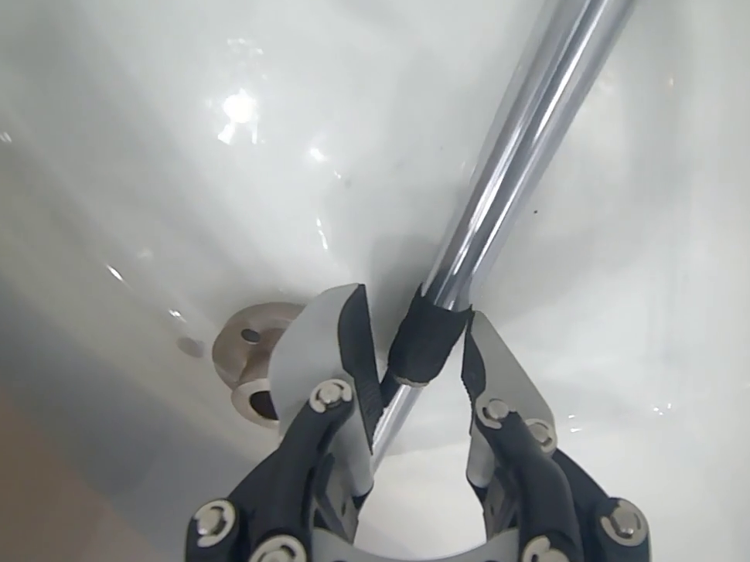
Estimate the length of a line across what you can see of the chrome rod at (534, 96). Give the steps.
True size ~ 1.7 cm
Edges: (510, 84), (574, 116)
Apparent size = sqrt((574 - 510)**2 + (116 - 84)**2) = 72 px
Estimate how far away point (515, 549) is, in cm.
6.4
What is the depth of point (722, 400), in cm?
15.4
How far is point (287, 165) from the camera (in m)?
0.101
